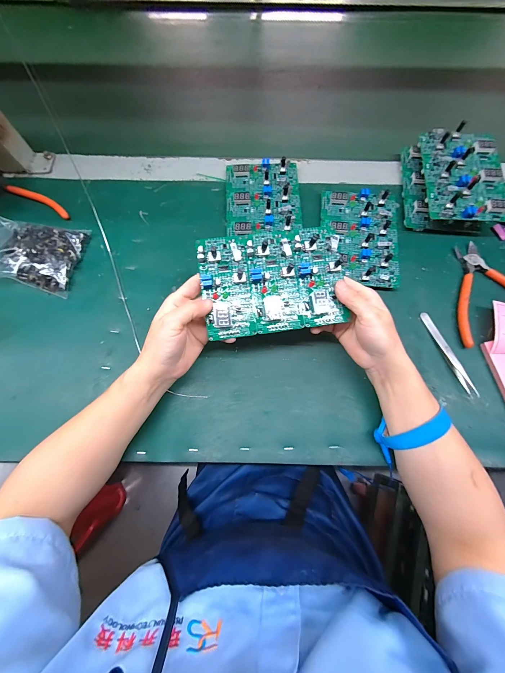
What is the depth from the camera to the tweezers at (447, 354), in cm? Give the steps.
Opposite edges: (422, 312), (473, 394)
True size across the view ≈ 12.1 cm
Size in pixels = sqrt((473 - 422)^2 + (394 - 312)^2) = 97 px
Focal length ≈ 270 px
Depth = focal length * true size / size in pixels = 270 * 12.1 / 97 = 33.7 cm
